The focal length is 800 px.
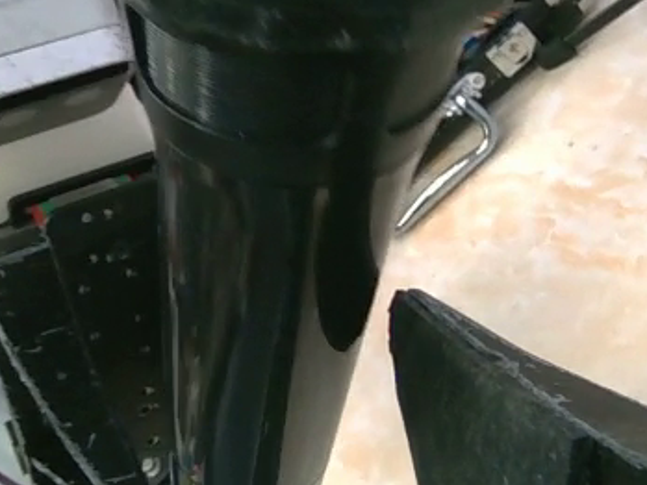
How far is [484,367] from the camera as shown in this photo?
0.111m

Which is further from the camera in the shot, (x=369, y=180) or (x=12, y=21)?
(x=12, y=21)

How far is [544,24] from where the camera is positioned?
1.708 feet

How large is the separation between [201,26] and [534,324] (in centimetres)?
38.4

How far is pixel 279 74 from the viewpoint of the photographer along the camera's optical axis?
0.084 meters

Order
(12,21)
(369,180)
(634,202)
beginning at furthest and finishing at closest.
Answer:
(634,202), (12,21), (369,180)

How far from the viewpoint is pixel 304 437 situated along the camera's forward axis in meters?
0.149

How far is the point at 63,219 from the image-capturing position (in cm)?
20.4

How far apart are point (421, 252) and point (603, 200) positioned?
115mm

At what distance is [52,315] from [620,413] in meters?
0.148

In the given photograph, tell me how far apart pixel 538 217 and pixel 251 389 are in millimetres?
369

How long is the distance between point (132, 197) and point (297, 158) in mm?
129

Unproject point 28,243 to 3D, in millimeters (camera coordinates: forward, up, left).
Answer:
(201, 0, 77)

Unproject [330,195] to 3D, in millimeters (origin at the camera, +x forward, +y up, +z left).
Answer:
(102, 6, 0)

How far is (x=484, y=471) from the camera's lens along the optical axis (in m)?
0.111

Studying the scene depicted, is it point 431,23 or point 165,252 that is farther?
point 165,252

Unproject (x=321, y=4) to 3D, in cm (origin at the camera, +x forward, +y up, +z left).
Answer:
(7.8, 2.3, 0.0)

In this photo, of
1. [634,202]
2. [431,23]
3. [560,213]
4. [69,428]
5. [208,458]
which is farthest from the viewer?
[560,213]

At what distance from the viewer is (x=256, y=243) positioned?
10.8 centimetres

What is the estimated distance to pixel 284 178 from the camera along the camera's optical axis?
0.322 feet

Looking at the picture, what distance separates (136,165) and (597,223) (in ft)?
0.980

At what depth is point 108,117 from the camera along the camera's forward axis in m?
0.201

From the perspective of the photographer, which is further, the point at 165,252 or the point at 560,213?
the point at 560,213
